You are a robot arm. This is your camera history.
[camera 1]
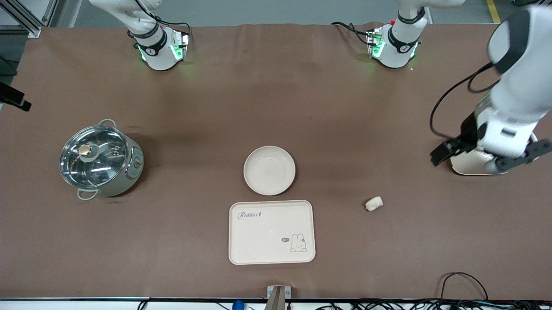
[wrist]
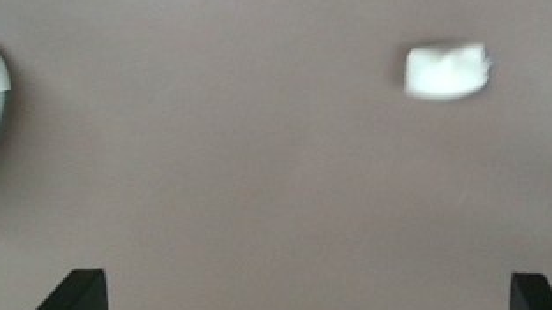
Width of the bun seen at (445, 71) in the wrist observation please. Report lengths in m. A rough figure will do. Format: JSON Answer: {"result_m": 0.04}
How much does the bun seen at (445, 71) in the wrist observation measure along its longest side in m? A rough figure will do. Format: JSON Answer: {"result_m": 0.07}
